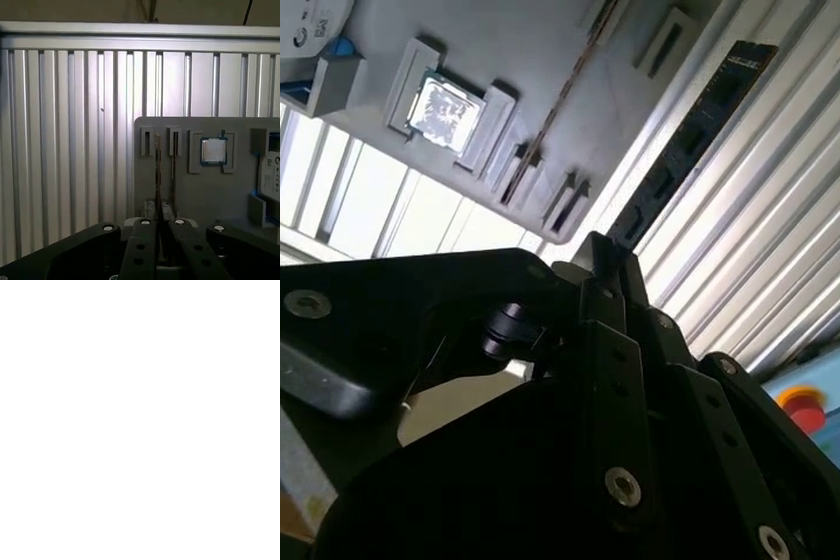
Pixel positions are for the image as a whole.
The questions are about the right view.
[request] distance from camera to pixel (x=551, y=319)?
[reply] ~109 mm
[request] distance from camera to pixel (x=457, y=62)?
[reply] ~268 mm
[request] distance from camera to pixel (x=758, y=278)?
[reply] ~331 mm
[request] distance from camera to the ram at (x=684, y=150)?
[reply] ~132 mm
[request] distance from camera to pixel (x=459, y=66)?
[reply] ~269 mm
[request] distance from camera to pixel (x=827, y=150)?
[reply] ~284 mm
